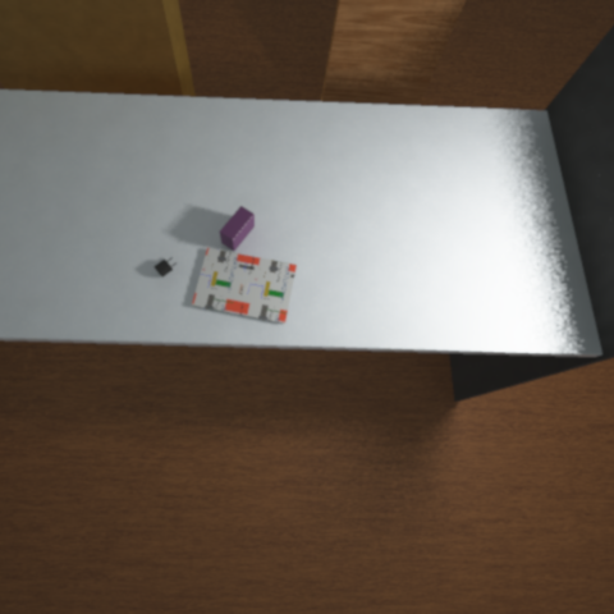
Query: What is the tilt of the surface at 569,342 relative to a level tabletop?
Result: about 0°
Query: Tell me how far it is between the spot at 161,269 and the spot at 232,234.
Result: about 202 millimetres
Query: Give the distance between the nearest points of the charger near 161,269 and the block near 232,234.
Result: about 130 millimetres
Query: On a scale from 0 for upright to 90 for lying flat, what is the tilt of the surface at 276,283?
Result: about 90°
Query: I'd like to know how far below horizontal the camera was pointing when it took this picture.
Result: about 70°
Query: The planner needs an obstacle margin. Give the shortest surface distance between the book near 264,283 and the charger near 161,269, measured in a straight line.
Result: about 66 millimetres
